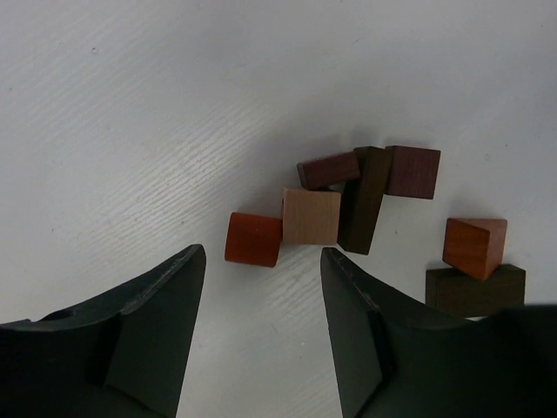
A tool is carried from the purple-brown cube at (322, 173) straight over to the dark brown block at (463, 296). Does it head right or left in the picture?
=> right
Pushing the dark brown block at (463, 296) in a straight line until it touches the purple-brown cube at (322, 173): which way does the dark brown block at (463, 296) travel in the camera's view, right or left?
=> left
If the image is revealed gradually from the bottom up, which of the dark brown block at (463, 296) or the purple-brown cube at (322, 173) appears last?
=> the purple-brown cube
